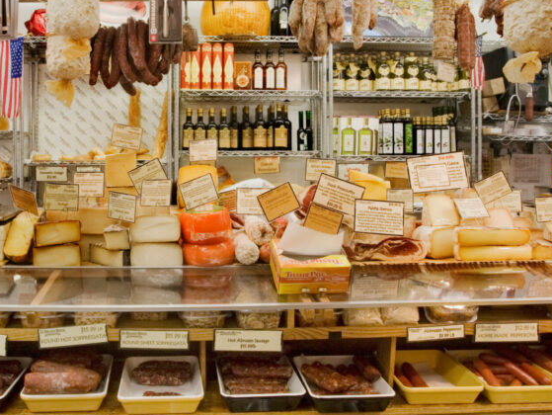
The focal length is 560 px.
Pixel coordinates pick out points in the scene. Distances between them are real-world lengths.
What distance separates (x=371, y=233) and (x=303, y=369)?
2.25 feet

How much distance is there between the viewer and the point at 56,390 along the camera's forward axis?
2.22 m

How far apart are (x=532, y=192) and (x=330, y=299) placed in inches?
217

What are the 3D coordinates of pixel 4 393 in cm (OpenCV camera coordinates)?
(-111, 76, 220)

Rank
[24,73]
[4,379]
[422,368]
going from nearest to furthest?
[4,379], [422,368], [24,73]

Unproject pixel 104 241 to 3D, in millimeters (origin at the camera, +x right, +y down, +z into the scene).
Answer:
(-847, 166, 2673)

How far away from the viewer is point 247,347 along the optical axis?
2316mm

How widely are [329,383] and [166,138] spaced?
12.1 feet

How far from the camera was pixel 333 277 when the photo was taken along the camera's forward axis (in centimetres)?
226

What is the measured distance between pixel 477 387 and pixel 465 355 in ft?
1.16

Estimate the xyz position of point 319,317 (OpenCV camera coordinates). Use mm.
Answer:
(166, 448, 2394)

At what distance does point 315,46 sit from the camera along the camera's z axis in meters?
3.30

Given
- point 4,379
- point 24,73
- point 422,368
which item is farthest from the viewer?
point 24,73

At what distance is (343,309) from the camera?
241cm

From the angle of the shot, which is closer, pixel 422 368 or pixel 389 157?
pixel 422 368

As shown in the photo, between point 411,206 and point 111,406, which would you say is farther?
point 411,206

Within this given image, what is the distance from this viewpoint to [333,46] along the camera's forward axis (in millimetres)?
6229

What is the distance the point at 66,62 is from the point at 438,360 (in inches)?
87.7

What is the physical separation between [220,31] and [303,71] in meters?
1.24

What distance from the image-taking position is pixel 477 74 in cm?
568

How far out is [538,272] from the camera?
277cm

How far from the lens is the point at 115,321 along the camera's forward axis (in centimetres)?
226

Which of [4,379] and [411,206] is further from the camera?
[411,206]
